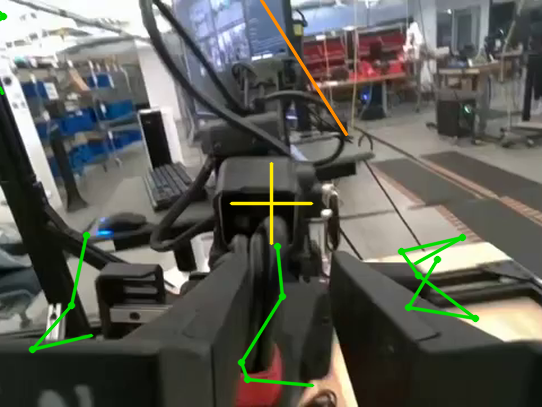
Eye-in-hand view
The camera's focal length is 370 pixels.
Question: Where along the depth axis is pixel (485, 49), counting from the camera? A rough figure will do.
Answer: I'd estimate 4.4 meters.

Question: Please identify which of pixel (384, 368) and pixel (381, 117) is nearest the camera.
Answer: Pixel (384, 368) is closer.

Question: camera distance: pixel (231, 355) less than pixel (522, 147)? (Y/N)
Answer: Y.

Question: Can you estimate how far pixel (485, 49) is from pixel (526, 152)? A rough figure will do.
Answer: Around 1.4 meters.

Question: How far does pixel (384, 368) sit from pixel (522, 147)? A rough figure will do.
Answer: Estimated: 4.9 meters.

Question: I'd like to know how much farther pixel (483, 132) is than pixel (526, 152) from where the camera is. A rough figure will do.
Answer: 0.6 meters behind.

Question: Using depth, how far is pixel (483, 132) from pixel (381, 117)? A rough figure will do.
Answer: My estimate is 1.3 meters.

